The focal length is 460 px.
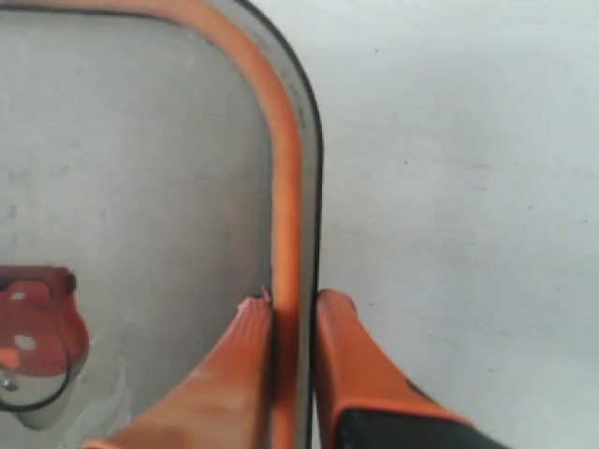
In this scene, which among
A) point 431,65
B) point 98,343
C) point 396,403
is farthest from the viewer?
point 98,343

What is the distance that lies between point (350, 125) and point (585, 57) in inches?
3.66

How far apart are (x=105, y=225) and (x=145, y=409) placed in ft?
0.287

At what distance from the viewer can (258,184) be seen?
0.651 feet

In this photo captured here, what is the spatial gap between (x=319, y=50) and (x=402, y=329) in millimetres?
123

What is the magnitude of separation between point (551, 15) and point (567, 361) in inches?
5.50

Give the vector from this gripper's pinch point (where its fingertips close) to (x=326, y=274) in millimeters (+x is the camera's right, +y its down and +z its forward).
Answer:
(13, -2, 80)

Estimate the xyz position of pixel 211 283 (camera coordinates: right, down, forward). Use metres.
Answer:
(-0.038, 0.035, 0.206)

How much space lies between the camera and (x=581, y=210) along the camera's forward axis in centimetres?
18.7

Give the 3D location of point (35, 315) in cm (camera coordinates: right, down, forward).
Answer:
(-12.0, 5.0, 21.3)

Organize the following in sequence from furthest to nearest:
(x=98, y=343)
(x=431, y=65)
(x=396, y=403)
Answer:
(x=98, y=343), (x=431, y=65), (x=396, y=403)

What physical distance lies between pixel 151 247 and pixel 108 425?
8.9cm

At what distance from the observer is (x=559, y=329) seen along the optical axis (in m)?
0.193

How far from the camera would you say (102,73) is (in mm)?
200

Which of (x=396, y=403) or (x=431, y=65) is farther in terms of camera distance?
(x=431, y=65)

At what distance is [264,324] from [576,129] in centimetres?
15.5

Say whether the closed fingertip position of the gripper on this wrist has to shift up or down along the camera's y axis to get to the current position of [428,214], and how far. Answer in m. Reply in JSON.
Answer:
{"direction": "up", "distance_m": 0.028}

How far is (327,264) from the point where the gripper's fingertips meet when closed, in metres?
0.081

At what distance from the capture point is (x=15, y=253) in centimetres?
21.4

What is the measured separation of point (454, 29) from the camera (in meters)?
0.183

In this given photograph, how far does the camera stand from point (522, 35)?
18.1 centimetres

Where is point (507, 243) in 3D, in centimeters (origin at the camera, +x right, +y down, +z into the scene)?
(8.6, 1.6, 19.1)

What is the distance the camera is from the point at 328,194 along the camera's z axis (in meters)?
0.197

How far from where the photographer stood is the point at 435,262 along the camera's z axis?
0.195 m

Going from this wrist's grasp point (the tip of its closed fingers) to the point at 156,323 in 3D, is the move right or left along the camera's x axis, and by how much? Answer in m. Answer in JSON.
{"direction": "left", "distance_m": 0.064}

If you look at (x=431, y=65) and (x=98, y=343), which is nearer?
(x=431, y=65)
